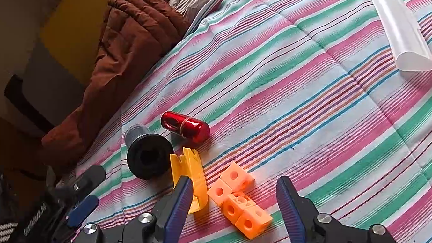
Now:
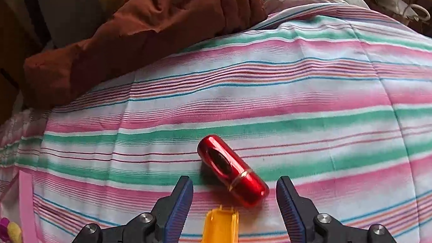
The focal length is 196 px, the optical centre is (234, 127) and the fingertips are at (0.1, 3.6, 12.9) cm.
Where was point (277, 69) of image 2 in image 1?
[199, 54]
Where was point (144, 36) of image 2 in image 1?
[114, 82]
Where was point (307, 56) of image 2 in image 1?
[216, 33]
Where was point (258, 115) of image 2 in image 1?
[193, 88]
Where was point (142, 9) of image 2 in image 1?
[106, 65]
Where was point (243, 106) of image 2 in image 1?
[184, 88]
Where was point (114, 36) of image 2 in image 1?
[95, 92]
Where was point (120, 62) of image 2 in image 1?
[107, 106]
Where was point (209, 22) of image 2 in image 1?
[150, 51]
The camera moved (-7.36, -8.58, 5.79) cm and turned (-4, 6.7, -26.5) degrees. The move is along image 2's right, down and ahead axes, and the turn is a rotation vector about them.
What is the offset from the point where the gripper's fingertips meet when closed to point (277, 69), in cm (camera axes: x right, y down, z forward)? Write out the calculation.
Same point in image 1: (199, 54)
Lens distortion: small
Corrected for the turn = (199, 54) rotated by (4, -6.7, 26.5) degrees = (216, 23)
Parallax in x = 216 − 277 = -61 px
Pixels from centre = 216 − 234 = -18 px
Depth = (focal length × move right − pixels from centre × move ahead) / parallax = (196 × (-7.36) − (-18) × 5.79) / (-61) = (-1442.56 − (-104.22)) / (-61) = -1338.34 / (-61) = 21.9 cm
Right of the camera ≈ 5.1 cm
Down from the camera ≈ -6.9 cm
From the fingertips = (right, down, depth) − fingertips = (5.1, -6.9, 21.9) − (0.1, 3.6, 12.9) = (5.0, -10.5, 9.0) cm
Between the fingers? no
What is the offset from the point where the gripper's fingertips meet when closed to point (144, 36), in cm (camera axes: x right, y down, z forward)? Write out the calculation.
Same point in image 1: (114, 82)
Lens distortion: too large to triangulate
Depth by eye ≈ 22.0 cm
Right of the camera ≈ -11.9 cm
Down from the camera ≈ -12.1 cm
From the fingertips = (right, down, depth) − fingertips = (-11.9, -12.1, 22.0) − (0.1, 3.6, 12.9) = (-12.0, -15.7, 9.1) cm
Between the fingers? no
